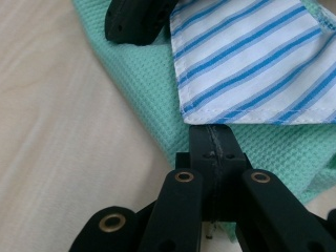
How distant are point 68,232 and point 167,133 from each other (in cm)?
6.7

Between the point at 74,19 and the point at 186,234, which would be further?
the point at 74,19

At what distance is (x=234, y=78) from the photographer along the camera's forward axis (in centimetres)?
8.8

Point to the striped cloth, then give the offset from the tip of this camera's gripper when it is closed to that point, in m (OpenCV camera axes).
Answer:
(290, 63), offset (0.030, -0.033, -0.024)

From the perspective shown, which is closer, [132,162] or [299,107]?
[299,107]

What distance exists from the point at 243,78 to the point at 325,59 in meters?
0.03

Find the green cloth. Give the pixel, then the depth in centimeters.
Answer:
(149,83), 9.8 centimeters

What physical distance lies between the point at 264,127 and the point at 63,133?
0.10 meters

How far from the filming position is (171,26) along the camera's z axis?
0.10m

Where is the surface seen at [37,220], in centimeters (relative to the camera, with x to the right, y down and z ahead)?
(-6.0, 4.4, 11.0)

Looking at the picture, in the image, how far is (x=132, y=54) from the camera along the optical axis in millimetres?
103

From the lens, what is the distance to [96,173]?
11.7cm

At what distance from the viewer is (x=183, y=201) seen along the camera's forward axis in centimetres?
6.0

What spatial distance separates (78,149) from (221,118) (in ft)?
0.25

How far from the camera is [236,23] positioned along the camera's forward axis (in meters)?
0.10

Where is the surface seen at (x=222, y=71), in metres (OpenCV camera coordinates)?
(0.022, -0.022, 0.089)

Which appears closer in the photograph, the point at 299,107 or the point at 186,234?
the point at 186,234

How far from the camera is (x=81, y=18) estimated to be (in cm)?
13.6

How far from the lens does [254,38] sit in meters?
0.09
